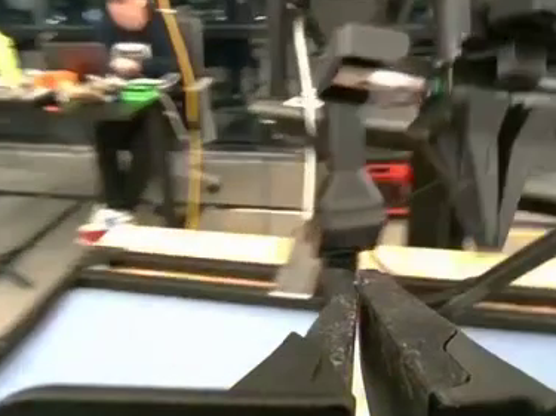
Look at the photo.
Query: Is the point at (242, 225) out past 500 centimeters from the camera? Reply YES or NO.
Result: NO.
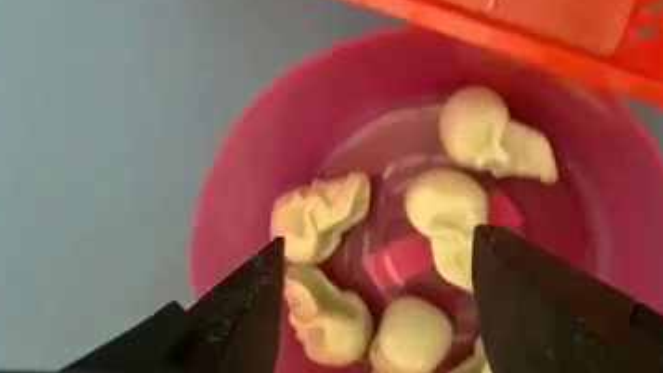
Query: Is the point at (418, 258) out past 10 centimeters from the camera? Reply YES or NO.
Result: YES.
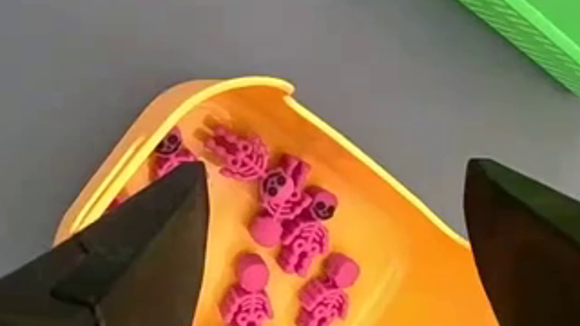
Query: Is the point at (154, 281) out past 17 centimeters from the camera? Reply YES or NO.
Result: NO.
